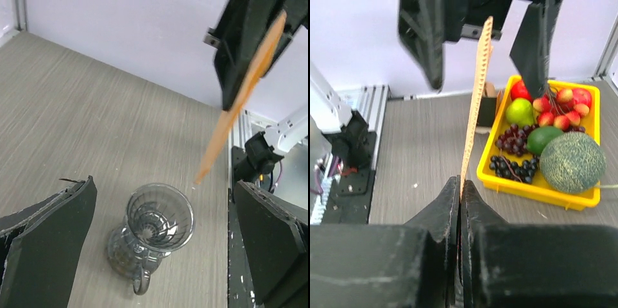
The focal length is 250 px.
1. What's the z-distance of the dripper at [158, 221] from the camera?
415 mm
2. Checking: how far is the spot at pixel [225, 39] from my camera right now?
245 mm
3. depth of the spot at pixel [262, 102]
869 mm
